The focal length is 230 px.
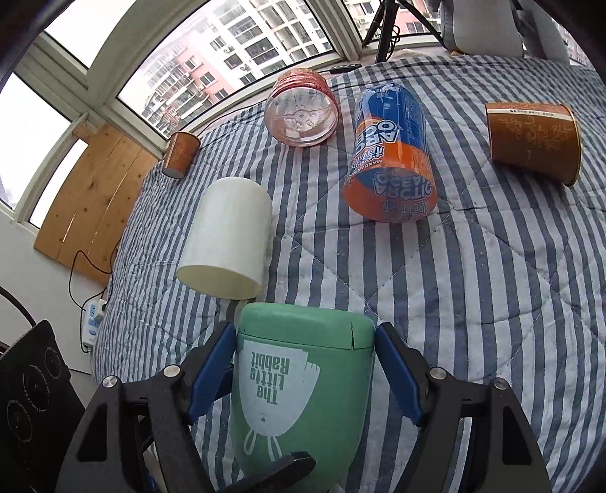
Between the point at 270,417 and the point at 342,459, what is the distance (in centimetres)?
4.1

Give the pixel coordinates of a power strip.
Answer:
(92, 324)

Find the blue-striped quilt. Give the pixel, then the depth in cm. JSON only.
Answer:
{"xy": [492, 284], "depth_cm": 11.8}

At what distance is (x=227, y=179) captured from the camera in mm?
191

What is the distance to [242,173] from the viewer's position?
0.298 meters

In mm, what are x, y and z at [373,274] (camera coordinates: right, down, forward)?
(51, 8, 164)

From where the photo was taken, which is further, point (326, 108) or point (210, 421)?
point (326, 108)

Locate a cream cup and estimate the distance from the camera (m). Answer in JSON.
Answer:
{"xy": [227, 242], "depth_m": 0.162}

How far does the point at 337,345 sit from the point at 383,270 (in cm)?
8.8

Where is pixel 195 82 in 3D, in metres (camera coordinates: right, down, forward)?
(-0.362, -0.602, 0.544)

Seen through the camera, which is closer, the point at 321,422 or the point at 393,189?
the point at 321,422

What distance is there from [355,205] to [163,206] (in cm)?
41.5

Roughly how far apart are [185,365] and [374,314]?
0.122 metres

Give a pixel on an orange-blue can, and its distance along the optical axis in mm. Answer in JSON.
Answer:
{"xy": [392, 159], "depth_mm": 121}

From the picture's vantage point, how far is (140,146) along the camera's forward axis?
57.7 centimetres

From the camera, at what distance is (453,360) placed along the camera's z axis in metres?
0.114

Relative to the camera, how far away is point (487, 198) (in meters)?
0.138

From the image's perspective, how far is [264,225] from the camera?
199mm

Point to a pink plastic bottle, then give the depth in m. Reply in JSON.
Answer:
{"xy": [301, 110], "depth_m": 0.216}

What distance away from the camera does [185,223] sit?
0.329m

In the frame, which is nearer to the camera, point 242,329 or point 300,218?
point 242,329

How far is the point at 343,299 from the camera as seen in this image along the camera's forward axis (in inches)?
6.59
